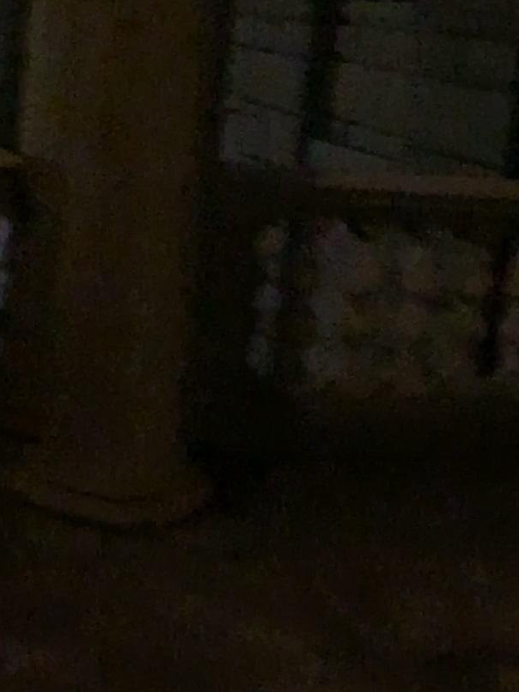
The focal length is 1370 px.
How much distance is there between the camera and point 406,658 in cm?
344

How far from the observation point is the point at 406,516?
437cm

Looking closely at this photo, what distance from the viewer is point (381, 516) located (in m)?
4.35

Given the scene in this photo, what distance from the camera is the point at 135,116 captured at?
3573 millimetres

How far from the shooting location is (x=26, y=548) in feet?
12.5

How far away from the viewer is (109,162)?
363 cm

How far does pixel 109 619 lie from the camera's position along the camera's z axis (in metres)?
3.45

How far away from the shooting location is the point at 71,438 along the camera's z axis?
385 cm

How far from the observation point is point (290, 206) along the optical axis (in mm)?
4564
